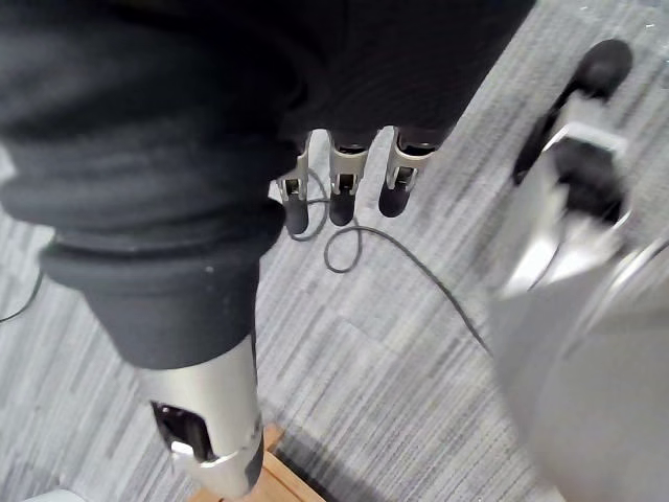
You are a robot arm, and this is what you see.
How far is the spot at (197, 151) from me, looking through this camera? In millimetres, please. approx. 47 mm
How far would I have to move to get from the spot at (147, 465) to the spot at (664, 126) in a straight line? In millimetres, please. approx. 1273 mm
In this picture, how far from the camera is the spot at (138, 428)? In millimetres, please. approx. 838 mm
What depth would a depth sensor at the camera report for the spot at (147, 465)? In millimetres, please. approx. 830 mm
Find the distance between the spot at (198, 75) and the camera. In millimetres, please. approx. 43 mm
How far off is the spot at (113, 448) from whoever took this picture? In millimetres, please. approx. 870 mm
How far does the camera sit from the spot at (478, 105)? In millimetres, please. approx. 536 mm
